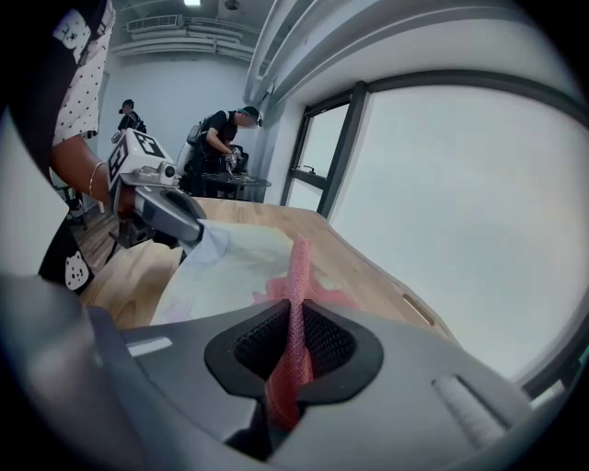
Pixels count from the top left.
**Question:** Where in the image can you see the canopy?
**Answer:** I don't see the canopy anywhere in the frame.

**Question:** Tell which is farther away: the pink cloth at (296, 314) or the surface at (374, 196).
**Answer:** It's the surface at (374, 196).

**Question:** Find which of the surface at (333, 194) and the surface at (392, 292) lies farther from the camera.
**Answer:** The surface at (333, 194) lies farther out.

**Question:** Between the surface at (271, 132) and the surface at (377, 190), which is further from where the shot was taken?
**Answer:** The more distant is the surface at (271, 132).

